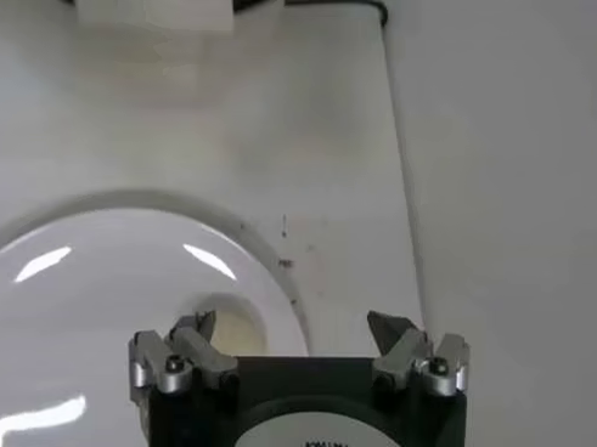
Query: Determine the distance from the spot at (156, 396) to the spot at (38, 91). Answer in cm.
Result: 34.4
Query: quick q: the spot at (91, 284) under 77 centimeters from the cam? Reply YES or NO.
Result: YES
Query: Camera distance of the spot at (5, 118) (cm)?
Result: 34.2
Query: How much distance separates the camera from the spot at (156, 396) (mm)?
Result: 137
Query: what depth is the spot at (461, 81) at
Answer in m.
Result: 0.392
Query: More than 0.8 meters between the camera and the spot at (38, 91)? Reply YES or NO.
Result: NO
